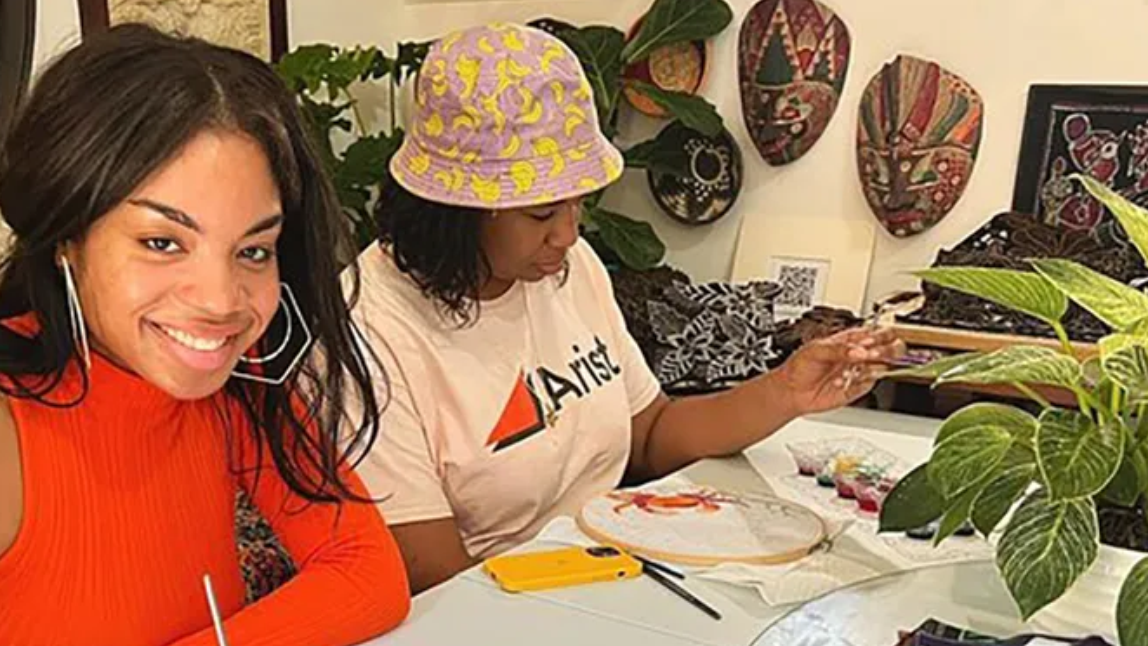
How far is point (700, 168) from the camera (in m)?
3.07
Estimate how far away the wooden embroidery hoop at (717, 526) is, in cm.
144.4
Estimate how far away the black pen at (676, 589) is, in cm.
137.3
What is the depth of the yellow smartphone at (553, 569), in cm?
140.2
